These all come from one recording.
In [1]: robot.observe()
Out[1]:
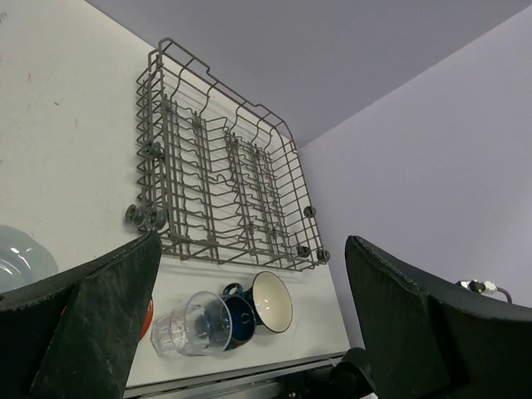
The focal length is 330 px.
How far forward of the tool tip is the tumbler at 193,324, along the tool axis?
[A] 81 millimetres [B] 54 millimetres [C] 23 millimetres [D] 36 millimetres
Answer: A
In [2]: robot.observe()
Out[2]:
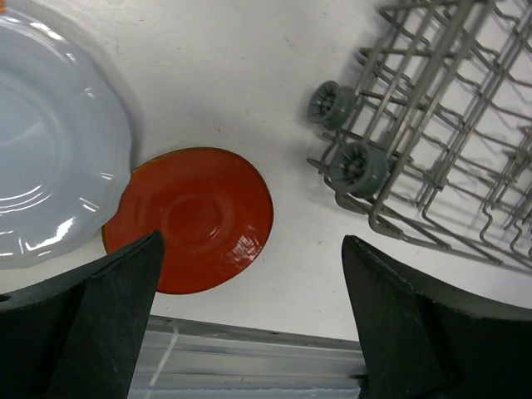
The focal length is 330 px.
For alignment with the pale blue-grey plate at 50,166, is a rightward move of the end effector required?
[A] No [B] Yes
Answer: A
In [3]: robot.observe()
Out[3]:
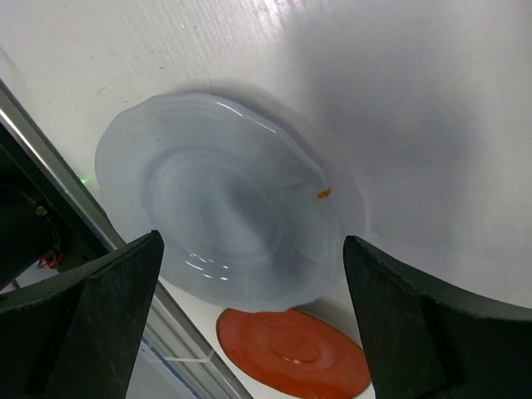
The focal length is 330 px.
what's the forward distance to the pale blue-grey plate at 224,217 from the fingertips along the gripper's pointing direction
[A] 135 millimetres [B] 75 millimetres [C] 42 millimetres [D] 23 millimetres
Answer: C
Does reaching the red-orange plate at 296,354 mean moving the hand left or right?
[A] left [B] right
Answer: B
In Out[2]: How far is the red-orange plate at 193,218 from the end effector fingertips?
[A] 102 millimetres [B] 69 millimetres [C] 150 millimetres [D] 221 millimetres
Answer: A
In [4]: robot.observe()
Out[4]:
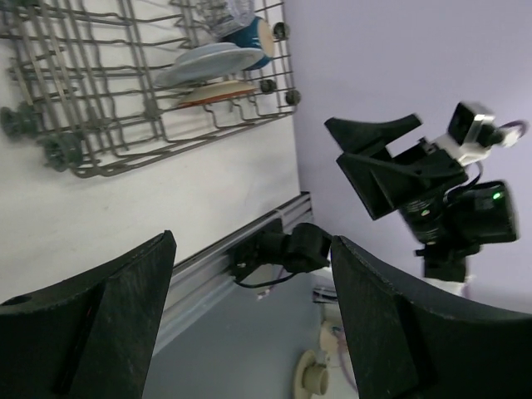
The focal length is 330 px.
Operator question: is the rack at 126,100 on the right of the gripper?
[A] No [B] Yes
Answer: A
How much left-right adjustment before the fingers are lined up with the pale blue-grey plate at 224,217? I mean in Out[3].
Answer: 20 millimetres to the left
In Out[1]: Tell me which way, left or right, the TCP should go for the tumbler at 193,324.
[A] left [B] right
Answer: A
